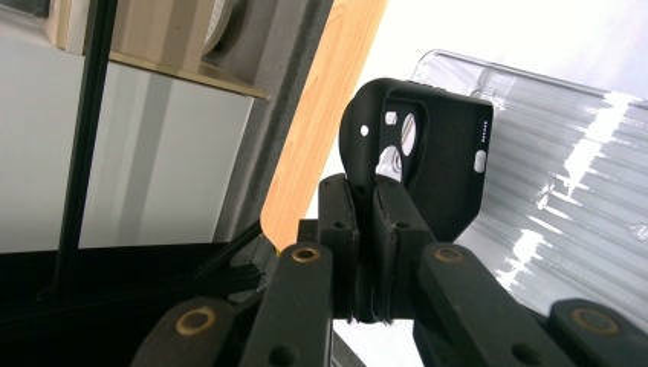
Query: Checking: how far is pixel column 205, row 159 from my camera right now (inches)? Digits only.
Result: 55.2
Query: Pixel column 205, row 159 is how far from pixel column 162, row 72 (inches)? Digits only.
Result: 15.2
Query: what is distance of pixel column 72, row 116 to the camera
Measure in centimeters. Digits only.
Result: 102.5
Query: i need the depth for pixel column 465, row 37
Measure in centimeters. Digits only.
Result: 25.1
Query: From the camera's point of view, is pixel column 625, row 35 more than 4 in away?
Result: yes
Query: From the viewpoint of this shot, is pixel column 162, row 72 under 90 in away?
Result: yes
